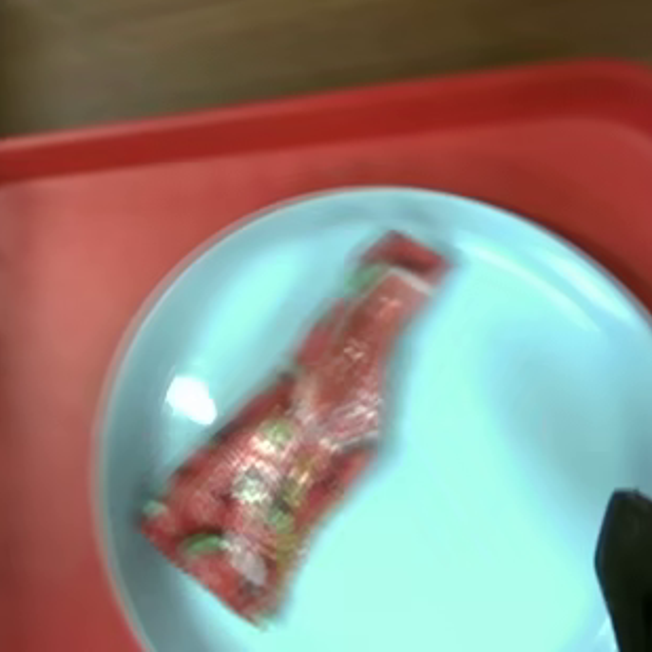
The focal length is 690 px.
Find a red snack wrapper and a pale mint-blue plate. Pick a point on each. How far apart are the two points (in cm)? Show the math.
Red snack wrapper: at (260, 484), depth ≈ 22.7 cm
Pale mint-blue plate: at (551, 416), depth ≈ 20.9 cm
Offset across the image ≈ 9.3 cm
Depth offset = 22.7 - 20.9 = 1.8 cm
Distance = sqrt(offset across the image^2 + depth offset^2) = sqrt(9.3^2 + 1.8^2) = 9.5 cm
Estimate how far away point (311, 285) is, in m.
0.230
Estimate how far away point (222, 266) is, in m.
0.228
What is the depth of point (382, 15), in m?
0.240
